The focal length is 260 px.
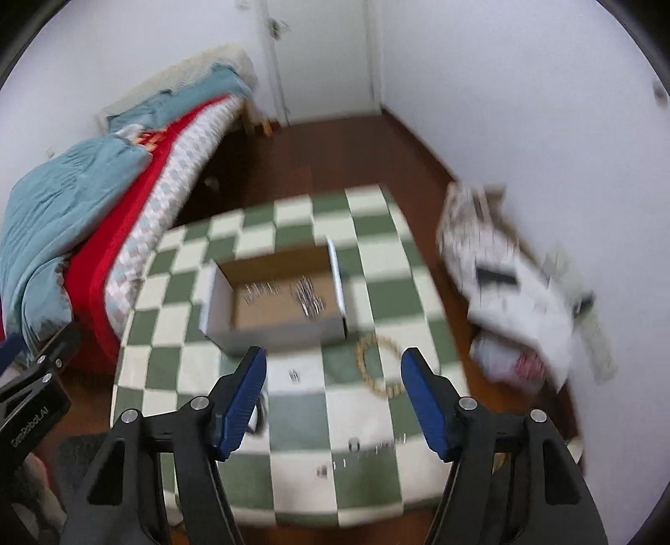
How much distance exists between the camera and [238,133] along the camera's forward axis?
1952 mm

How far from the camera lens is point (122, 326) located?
425 millimetres

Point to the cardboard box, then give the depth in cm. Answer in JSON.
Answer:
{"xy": [276, 330], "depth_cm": 29.7}

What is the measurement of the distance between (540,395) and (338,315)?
2.655 ft

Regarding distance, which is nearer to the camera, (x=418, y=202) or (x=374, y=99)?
(x=418, y=202)

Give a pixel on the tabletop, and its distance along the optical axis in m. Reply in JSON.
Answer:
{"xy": [302, 424], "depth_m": 0.280}

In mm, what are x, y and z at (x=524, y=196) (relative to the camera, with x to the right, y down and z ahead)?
(662, -303, 673)

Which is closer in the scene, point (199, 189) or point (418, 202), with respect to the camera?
point (418, 202)

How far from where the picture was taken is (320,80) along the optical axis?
1.667 metres

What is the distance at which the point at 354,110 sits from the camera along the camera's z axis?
1949mm

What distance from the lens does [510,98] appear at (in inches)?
21.69

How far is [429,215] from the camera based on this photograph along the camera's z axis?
111.7 centimetres

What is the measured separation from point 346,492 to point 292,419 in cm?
11.4

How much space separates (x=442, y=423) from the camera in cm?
6.8

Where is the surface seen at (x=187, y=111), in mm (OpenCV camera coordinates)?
(-991, -1178, 1250)

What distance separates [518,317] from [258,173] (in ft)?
5.082

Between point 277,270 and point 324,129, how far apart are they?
187.5cm

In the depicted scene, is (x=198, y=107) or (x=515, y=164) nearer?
(x=515, y=164)

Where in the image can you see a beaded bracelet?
(377, 367)

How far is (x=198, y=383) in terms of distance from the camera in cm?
31.7
